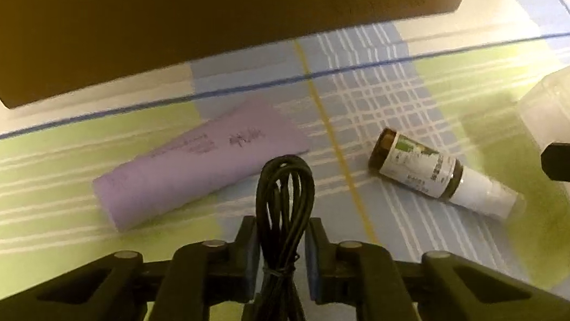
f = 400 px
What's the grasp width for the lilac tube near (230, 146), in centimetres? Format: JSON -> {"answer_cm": 3.2}
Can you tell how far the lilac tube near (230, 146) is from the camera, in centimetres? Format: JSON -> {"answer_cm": 19.7}
